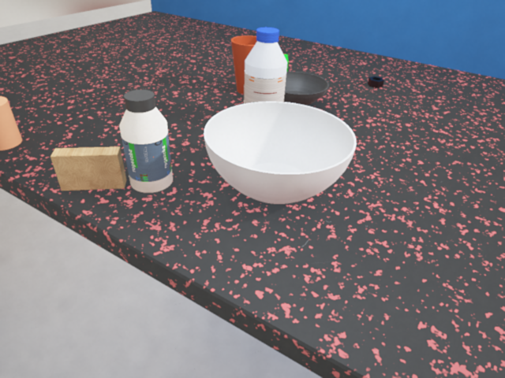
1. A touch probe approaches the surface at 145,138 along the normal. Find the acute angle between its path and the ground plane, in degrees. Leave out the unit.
1
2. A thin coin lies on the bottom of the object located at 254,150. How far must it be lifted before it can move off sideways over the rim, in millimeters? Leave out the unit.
65
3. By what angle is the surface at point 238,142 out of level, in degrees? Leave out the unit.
54
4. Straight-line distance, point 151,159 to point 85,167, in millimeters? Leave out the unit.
75
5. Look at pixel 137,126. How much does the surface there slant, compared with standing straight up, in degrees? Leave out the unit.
29
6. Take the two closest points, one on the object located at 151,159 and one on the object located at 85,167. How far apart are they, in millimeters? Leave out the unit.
5
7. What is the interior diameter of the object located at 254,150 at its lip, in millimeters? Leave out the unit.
157
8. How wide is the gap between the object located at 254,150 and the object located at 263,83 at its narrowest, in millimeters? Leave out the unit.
58
